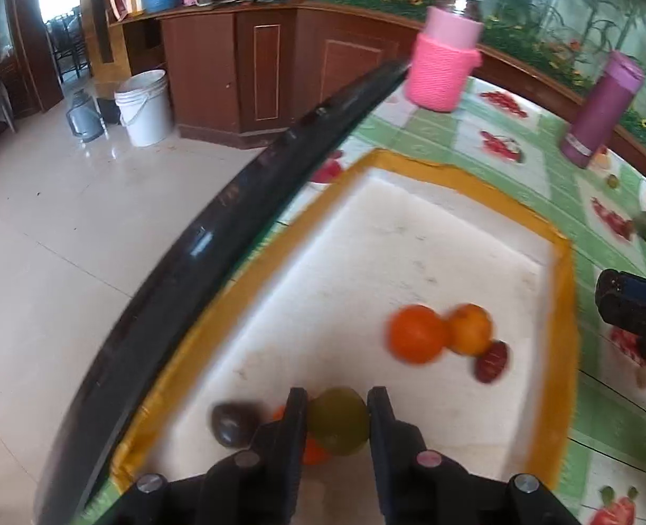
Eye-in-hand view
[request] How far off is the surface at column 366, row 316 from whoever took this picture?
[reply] approx. 20.0 centimeters
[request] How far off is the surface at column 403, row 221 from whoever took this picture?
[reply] approx. 25.3 centimeters
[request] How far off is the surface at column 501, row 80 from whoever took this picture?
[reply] approx. 92.7 centimeters
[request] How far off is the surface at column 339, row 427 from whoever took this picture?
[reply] approx. 10.9 centimeters
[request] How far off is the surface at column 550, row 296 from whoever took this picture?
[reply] approx. 20.2 centimeters
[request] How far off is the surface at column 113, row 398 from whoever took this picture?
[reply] approx. 15.1 centimeters
